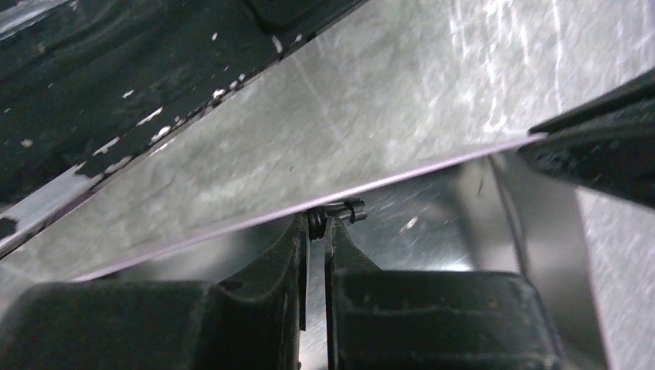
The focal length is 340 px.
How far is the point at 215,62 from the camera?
157 millimetres

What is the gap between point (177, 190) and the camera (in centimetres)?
15.6

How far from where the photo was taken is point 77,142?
0.449ft

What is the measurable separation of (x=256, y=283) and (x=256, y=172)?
0.341ft

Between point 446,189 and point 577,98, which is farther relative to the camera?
point 577,98

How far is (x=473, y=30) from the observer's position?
0.231 metres

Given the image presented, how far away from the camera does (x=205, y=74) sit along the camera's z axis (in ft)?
0.512

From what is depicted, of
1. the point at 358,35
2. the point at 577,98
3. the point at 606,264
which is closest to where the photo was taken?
the point at 358,35

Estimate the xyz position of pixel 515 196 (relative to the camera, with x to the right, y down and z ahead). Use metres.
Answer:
(0.146, 0.010, 0.267)

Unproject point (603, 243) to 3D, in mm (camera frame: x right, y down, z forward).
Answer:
(272, 60, 334)

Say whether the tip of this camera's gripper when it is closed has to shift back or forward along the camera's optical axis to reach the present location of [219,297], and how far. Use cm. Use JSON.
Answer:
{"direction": "back", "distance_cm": 11.7}

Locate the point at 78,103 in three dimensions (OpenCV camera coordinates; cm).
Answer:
(-10.4, -3.3, 13.6)

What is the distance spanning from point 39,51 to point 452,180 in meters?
0.230

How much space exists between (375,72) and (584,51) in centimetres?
22.1

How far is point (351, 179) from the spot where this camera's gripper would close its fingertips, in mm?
55

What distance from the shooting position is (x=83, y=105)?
136 millimetres

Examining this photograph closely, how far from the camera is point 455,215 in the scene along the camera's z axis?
240 mm

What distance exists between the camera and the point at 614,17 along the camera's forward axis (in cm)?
30.7

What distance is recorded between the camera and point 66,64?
132 millimetres

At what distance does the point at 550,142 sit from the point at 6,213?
0.207 m

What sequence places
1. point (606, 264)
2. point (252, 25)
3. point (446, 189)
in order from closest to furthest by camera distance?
point (252, 25) < point (446, 189) < point (606, 264)

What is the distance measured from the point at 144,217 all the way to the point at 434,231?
0.177 metres

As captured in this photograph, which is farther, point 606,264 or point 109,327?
point 606,264

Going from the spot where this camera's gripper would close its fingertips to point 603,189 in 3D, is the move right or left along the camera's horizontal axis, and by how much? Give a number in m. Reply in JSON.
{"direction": "right", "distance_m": 0.100}

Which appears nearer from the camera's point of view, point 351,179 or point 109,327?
point 109,327

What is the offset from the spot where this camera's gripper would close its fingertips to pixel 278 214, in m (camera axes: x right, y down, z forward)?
(-0.024, -0.002, 0.030)

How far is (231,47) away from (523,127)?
0.737 feet
